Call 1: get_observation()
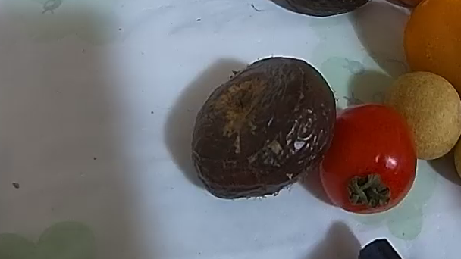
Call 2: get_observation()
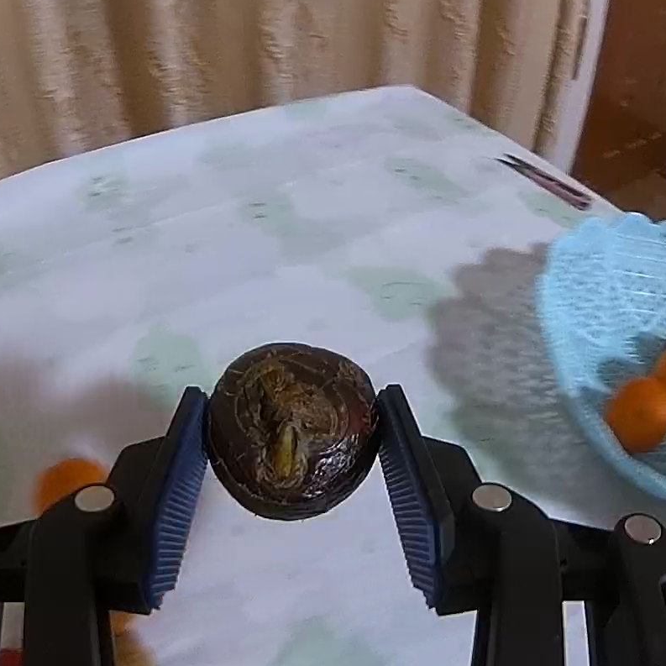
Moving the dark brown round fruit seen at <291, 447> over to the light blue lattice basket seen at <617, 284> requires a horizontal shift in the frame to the right.
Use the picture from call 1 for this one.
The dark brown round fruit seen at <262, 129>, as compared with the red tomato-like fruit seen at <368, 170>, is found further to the left in the image.
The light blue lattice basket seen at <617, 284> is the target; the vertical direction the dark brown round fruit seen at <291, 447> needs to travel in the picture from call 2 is up.
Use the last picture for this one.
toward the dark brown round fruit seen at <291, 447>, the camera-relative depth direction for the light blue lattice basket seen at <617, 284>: closer
